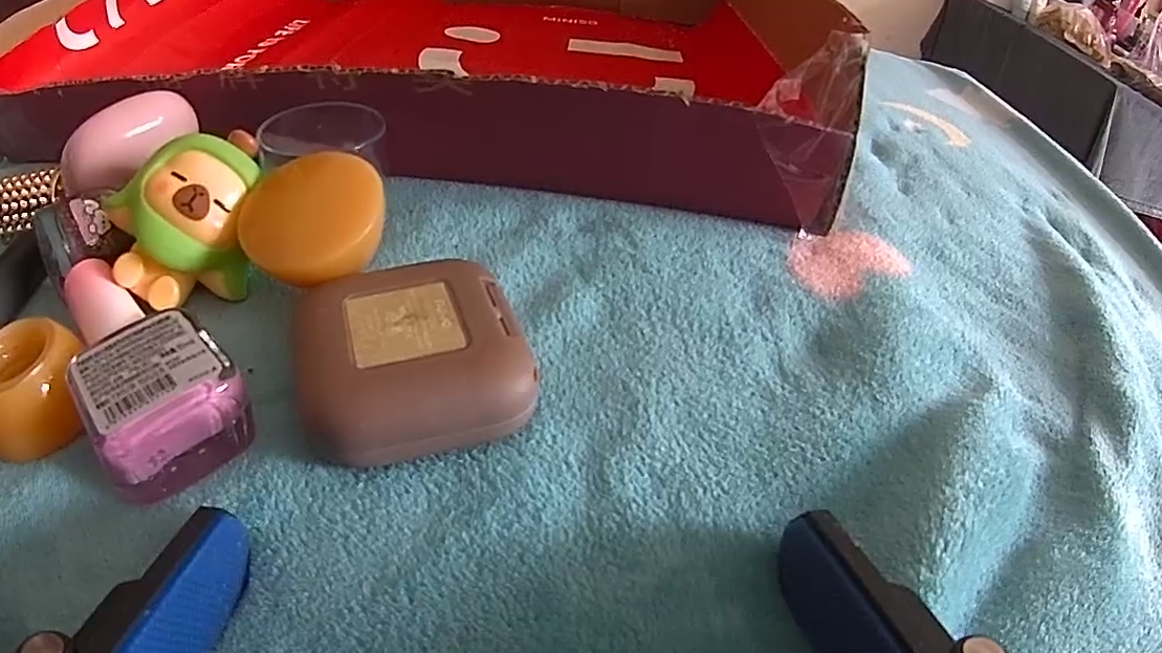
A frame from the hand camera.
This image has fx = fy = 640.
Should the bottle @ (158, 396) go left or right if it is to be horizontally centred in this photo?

Right.

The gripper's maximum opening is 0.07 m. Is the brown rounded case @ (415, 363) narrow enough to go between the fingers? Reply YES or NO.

YES.

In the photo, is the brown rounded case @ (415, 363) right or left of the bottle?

Right.

